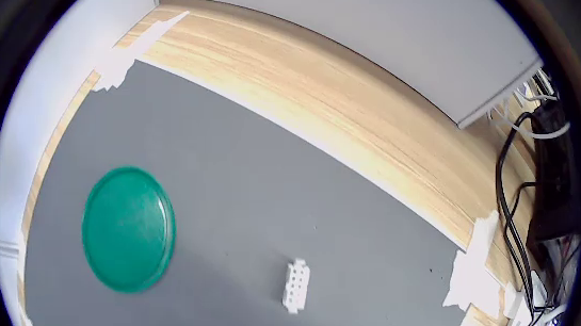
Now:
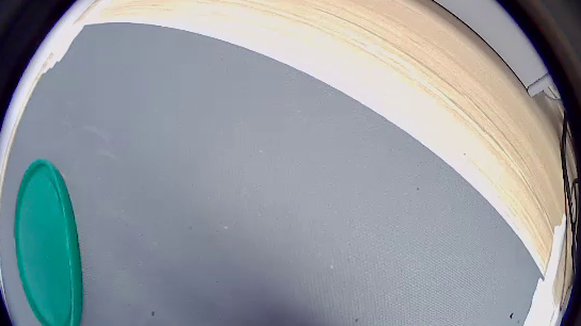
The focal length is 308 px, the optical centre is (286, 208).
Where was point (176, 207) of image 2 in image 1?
[241, 204]
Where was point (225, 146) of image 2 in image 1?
[266, 176]
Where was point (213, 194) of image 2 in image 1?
[261, 198]
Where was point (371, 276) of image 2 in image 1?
[334, 237]
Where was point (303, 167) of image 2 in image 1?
[302, 187]
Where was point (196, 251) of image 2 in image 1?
[252, 225]
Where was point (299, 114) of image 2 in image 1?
[300, 162]
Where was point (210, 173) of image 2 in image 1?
[259, 188]
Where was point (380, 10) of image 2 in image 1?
[348, 92]
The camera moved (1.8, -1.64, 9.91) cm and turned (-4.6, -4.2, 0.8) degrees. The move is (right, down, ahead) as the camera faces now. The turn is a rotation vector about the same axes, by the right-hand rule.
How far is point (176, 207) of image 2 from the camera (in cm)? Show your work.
In image 1: (241, 204)
Lens distortion: too large to triangulate
Estimated depth ≈ 8.2 cm
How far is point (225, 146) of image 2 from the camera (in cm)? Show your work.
In image 1: (266, 176)
Lens distortion: small
With the camera's turn undone = (266, 176) rotated by (4.6, 4.2, -0.8) degrees = (288, 151)
Shift in x = 288 - 225 = 63 px
Pixels from centre = 288 - 286 = 2 px
Depth = (focal length · move right - pixels from centre · move ahead) / shift = (308 · 1.8 - 2 · 9.91) / 63 = (554.4 - 19.82) / 63 = 534.58 / 63 = 8.5 cm
